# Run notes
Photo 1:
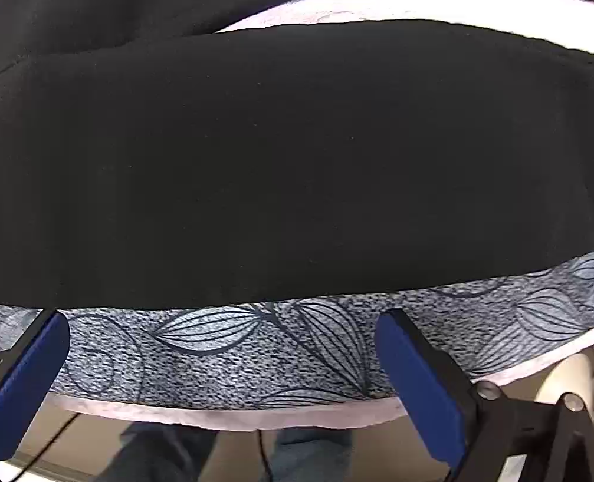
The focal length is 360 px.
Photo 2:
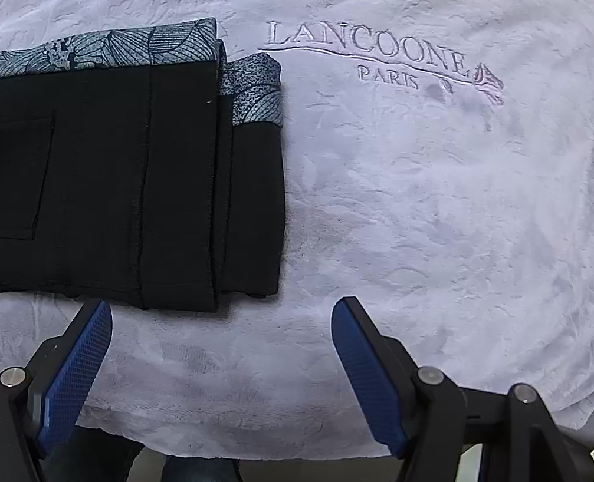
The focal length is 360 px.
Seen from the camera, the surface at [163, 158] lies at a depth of 20.7 cm.
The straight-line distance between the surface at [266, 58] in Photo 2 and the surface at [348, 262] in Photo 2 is 15.9 cm.
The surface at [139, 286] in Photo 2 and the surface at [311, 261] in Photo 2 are 11.9 cm apart.
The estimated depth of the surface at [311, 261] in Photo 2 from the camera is 25.9 cm.
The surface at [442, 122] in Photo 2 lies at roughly 29.4 cm from the camera.
